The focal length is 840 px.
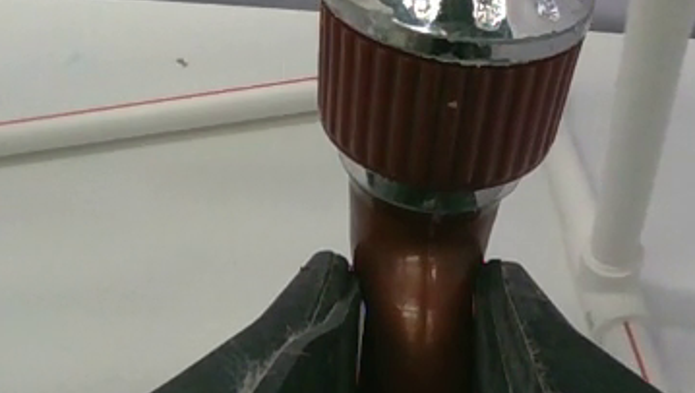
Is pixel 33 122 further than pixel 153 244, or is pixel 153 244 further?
pixel 33 122

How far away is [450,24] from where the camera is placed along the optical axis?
0.10 m

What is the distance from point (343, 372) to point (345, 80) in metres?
0.04

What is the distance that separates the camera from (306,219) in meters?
0.54

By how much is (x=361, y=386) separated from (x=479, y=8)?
0.06 metres

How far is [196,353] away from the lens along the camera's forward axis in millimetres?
488

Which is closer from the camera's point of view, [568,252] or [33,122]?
[568,252]

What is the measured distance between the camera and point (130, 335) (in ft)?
1.64

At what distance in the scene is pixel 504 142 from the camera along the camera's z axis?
0.361ft

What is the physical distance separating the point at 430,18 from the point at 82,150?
0.54 meters

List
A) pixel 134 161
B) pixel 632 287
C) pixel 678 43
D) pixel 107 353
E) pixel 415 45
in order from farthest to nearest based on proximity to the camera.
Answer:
pixel 134 161 > pixel 107 353 > pixel 632 287 > pixel 678 43 > pixel 415 45

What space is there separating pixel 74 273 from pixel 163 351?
3.36 inches

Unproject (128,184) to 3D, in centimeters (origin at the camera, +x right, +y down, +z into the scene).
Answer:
(-14.4, -0.8, 57.5)

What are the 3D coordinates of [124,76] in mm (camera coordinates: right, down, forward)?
(-165, -91, 646)

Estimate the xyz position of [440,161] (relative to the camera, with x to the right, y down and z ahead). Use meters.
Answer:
(0.013, -0.005, 0.111)

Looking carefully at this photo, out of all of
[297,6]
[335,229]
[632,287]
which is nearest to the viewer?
[632,287]

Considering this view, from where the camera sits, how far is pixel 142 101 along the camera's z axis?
0.60 metres

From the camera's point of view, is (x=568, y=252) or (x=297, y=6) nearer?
(x=568, y=252)

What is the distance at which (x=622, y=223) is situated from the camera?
1.358ft

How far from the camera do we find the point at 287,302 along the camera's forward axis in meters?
0.12

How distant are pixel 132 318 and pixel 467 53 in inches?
17.23

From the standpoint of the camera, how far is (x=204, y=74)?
0.64m

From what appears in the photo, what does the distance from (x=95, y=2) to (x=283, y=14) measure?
0.16 meters
